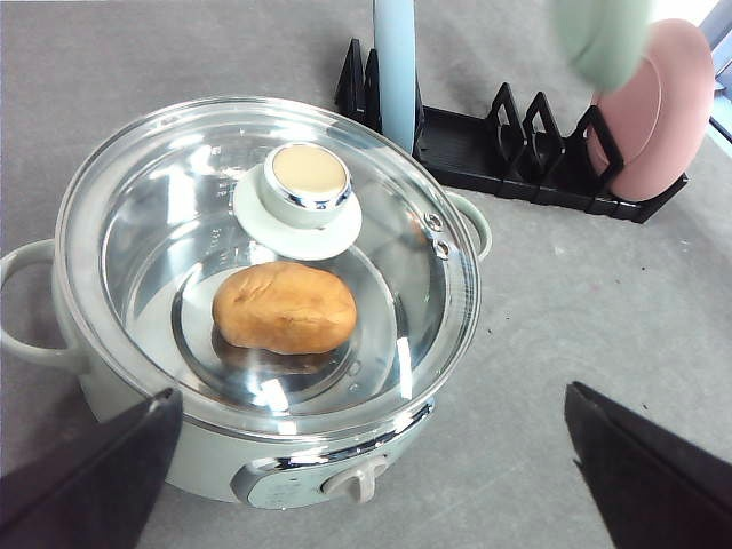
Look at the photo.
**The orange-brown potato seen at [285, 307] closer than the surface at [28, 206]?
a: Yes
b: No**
a

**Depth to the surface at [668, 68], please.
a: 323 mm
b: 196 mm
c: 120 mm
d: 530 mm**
d

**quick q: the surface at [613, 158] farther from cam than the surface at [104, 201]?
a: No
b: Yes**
b

